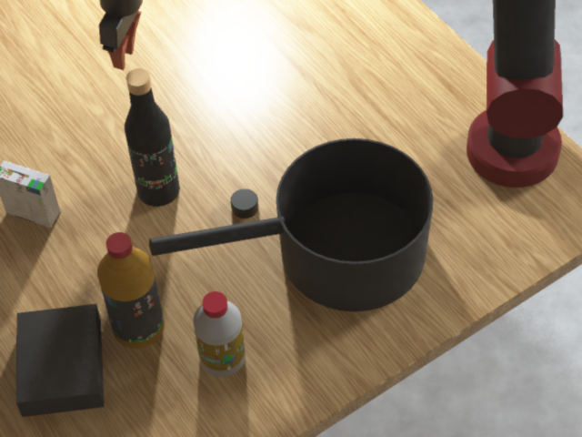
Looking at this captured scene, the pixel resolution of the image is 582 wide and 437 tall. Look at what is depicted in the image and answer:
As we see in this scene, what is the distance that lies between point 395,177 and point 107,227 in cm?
39.8

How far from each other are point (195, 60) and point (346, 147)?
0.35m

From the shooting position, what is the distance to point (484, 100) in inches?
73.81

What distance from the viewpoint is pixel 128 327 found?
1.60 metres

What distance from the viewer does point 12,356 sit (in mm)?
1642

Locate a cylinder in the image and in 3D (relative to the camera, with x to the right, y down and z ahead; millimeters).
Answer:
(244,203), at (-64, -20, 1751)

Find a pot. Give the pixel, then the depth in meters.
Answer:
[341,222], 1.747 meters

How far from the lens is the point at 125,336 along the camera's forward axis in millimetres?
1623

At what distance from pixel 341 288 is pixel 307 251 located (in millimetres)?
73

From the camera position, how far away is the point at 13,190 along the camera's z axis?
1.72 meters

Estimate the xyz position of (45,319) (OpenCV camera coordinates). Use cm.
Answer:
(-31.1, 12.8, 163.0)

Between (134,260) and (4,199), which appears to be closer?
(134,260)

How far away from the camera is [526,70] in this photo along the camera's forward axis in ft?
5.33

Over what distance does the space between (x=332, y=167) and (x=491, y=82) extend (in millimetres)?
239

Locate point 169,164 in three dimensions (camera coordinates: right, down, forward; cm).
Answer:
(-16.3, -7.3, 172.2)

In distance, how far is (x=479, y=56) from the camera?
1.93 meters

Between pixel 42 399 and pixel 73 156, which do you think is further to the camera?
pixel 73 156

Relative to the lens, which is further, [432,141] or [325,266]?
[432,141]

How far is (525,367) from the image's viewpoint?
2.65 m
